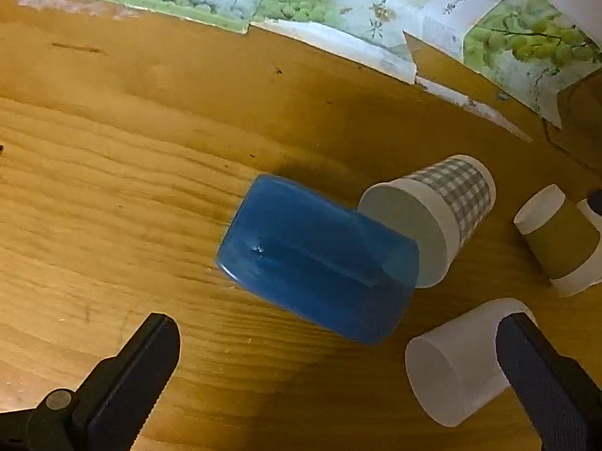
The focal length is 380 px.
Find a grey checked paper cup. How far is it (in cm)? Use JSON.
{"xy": [442, 203], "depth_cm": 21.7}
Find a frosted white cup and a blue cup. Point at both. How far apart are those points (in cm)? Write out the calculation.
Frosted white cup: at (452, 366), depth ≈ 20.0 cm
Blue cup: at (317, 259), depth ≈ 18.8 cm
Offset in the image plane ≈ 10.1 cm
Depth offset = 20.0 − 18.8 = 1.2 cm
Total distance = √(offset in the image plane² + depth offset²) = √(10.1² + 1.2²) = 10.2 cm
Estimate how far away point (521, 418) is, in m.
0.270
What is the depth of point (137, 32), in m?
0.246
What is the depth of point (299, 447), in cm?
20.7
